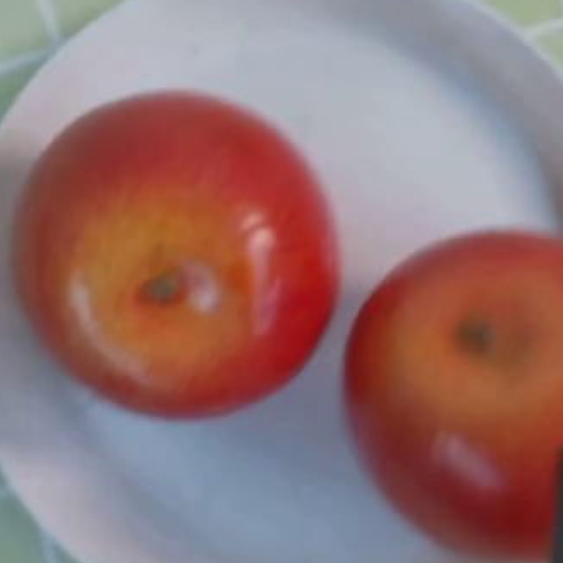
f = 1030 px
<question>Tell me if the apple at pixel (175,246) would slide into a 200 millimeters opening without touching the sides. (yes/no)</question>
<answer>Yes.</answer>
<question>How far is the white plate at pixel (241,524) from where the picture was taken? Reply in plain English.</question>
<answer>The distance between the lens and the white plate at pixel (241,524) is 292 millimeters.</answer>
